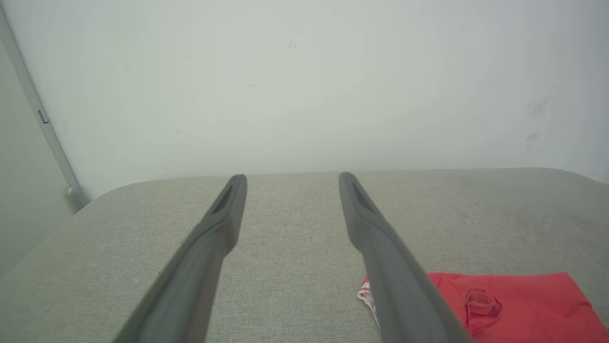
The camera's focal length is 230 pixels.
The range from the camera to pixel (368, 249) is 72 mm.
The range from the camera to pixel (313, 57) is 571 mm.
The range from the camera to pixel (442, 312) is 52 mm.
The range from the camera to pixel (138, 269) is 273 mm.
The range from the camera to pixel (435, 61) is 590 mm.
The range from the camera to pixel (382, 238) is 70 mm.
